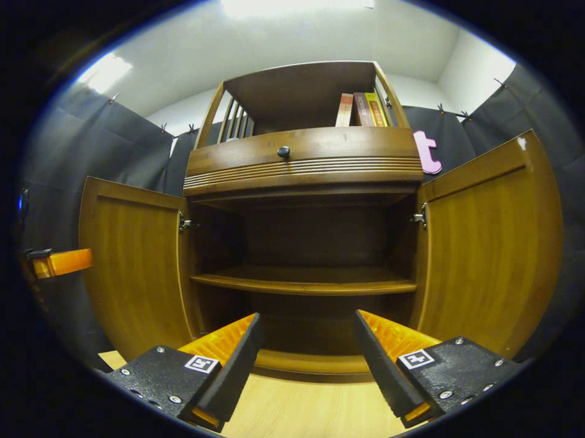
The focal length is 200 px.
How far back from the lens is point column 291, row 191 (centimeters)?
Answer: 40.5 cm.
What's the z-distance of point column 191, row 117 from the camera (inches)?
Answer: 52.3 in.
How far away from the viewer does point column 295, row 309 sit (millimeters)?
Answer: 755 mm.
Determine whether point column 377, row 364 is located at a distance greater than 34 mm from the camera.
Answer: Yes.
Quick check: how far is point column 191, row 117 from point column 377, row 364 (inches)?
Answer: 76.0 in.
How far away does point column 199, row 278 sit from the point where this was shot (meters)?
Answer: 0.451 m.
